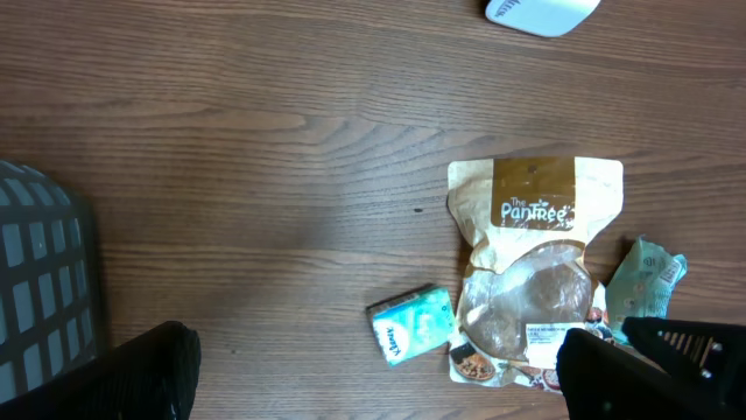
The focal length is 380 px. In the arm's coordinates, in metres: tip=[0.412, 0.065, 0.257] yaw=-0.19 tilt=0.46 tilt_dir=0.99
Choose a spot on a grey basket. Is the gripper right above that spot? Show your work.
Grey basket: pixel (53, 337)
Going straight down, the gripper lands at: (322, 237)
Offset right in the picture ~ -0.170 m
Offset up in the picture ~ -0.052 m
Picture right, in the arm's axes = (cos(yaw), sin(yaw)) = (cos(-0.19), sin(-0.19)) = (0.982, -0.189)
Picture up, in the arm's axes = (-sin(yaw), cos(yaw)) = (0.189, 0.982)
Move = offset right * picture right + offset up * picture up = -0.170 * (0.982, -0.189) + (-0.052) * (0.189, 0.982) = (-0.177, -0.019) m
New position = tip + move = (0.412, 0.065) + (-0.177, -0.019) = (0.235, 0.046) m
Length of the move = sqrt((-0.177)**2 + (-0.019)**2) = 0.178 m
Lined up (within 0.02 m)? 0.178 >= 0.02, so no
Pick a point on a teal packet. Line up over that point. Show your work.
Teal packet: pixel (413, 321)
Going straight down, the gripper lands at: (322, 237)
Offset right in the picture ~ 0.082 m
Offset up in the picture ~ -0.076 m
Picture right, in the arm's axes = (cos(yaw), sin(yaw)) = (cos(-0.19), sin(-0.19)) = (0.982, -0.189)
Picture up, in the arm's axes = (-sin(yaw), cos(yaw)) = (0.189, 0.982)
Move = offset right * picture right + offset up * picture up = 0.082 * (0.982, -0.189) + (-0.076) * (0.189, 0.982) = (0.066, -0.090) m
New position = tip + move = (0.412, 0.065) + (0.066, -0.090) = (0.478, -0.025) m
Length of the move = sqrt(0.066**2 + (-0.090)**2) = 0.112 m
Lined up before the move (within 0.02 m)? 0.112 >= 0.02, so no
